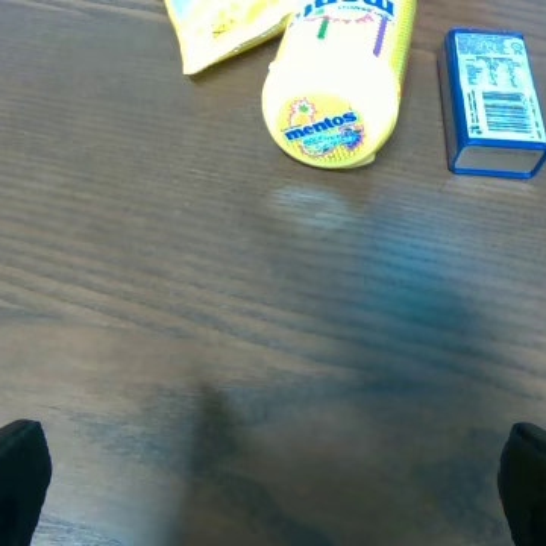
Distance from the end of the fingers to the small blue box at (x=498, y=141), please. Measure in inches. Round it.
7

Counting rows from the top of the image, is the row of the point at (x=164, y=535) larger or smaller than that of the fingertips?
larger

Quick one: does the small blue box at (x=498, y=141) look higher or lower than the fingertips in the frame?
higher

